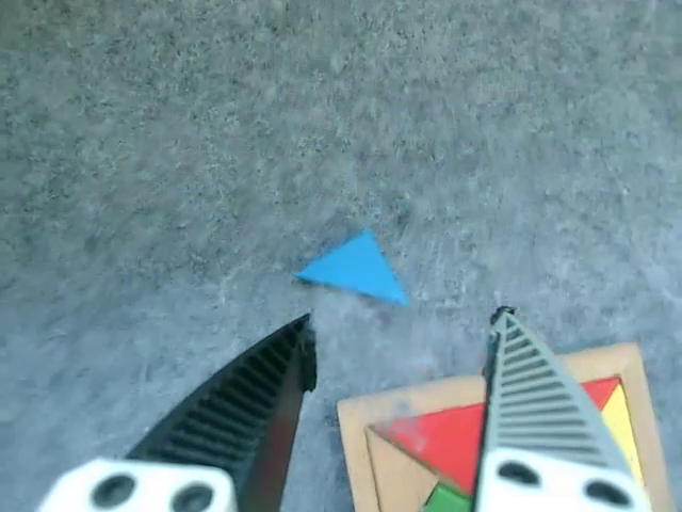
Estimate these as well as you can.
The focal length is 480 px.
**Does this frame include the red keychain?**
no

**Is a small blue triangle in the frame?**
yes

